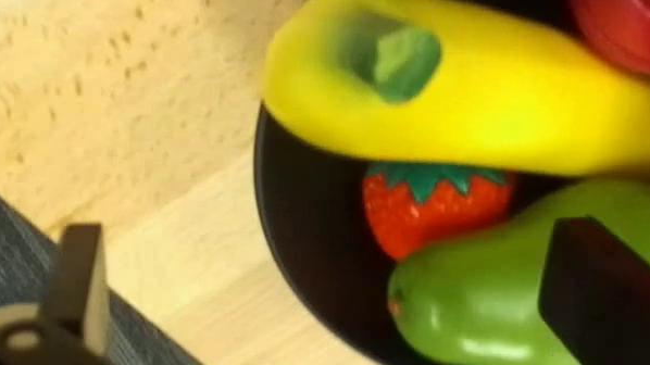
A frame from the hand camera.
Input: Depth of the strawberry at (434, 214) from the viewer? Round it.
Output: 23 cm
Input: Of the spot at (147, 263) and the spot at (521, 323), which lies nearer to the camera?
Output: the spot at (521, 323)
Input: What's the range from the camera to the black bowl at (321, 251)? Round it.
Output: 23 cm
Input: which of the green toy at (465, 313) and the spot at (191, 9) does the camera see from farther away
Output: the spot at (191, 9)
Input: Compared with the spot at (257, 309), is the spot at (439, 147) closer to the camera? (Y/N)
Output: Y
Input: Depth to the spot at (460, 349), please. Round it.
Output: 21 cm
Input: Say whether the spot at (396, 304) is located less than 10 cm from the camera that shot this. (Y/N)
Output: N
